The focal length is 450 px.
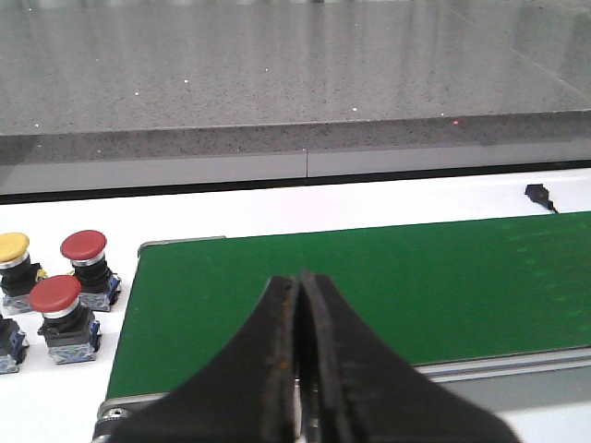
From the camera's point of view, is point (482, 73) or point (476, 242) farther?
point (482, 73)

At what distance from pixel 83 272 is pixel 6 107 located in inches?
12.75

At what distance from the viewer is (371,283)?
0.374 m

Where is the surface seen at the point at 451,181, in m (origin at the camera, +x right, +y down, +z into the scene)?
(0.212, -0.027, 0.624)

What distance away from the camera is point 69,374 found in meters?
0.384

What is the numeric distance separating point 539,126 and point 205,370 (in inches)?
24.84

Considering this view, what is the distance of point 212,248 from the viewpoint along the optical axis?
411 mm

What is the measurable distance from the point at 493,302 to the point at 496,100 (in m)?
0.351

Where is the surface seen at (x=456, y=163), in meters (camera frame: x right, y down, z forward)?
(0.223, -0.052, 0.632)

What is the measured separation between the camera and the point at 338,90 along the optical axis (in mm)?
641

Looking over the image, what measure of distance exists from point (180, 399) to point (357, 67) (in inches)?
27.87

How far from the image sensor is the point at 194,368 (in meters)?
0.311

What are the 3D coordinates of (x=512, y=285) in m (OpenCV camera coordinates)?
(0.175, 0.069, 0.371)

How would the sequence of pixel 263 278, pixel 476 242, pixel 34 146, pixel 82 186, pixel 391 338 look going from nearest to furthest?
pixel 391 338 < pixel 263 278 < pixel 476 242 < pixel 34 146 < pixel 82 186

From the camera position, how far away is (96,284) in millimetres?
423

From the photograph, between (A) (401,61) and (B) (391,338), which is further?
(A) (401,61)

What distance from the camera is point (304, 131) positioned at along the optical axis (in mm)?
568

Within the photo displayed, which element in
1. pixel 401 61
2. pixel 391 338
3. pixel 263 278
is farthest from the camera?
pixel 401 61

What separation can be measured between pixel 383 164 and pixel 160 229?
0.304m

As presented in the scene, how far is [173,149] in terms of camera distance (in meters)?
0.570

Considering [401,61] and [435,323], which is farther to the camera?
[401,61]

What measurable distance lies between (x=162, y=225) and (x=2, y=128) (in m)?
0.224

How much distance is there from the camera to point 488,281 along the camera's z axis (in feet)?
1.232
